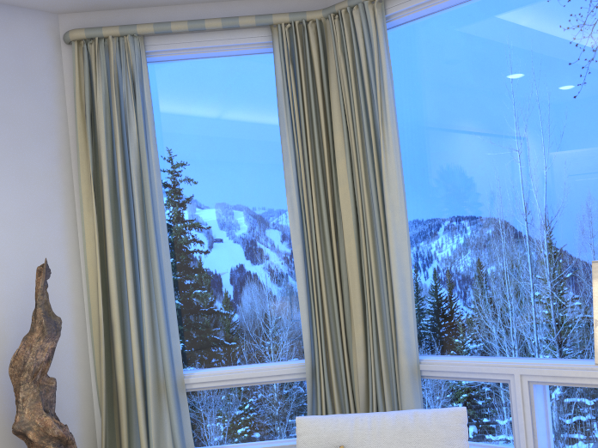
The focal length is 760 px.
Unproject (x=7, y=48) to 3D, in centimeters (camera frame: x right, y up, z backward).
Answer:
(-125, 75, -334)

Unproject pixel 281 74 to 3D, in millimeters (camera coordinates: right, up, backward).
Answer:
(-79, 678, -3500)

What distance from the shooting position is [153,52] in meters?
3.54

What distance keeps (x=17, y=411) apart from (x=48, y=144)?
1.17m

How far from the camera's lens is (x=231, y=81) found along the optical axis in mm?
3604

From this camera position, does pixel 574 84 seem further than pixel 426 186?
No

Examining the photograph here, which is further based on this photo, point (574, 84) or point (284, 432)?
point (284, 432)

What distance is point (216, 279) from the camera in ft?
11.7

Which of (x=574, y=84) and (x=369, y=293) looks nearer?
(x=574, y=84)

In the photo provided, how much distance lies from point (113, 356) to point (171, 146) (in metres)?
1.00

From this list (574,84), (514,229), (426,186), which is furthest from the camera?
(426,186)

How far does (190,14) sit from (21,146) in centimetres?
96

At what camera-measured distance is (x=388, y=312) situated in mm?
3288

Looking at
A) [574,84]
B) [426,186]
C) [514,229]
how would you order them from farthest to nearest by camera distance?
1. [426,186]
2. [514,229]
3. [574,84]

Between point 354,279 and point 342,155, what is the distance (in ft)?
1.82

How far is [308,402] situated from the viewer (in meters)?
3.39

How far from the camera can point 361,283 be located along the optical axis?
11.1 feet

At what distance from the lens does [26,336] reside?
309 centimetres

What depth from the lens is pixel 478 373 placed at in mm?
3031

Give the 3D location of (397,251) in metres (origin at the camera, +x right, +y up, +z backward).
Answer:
(0.42, -0.12, -3.23)

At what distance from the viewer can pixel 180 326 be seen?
139 inches

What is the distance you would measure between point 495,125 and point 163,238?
5.00ft

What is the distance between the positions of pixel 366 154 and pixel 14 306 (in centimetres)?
165
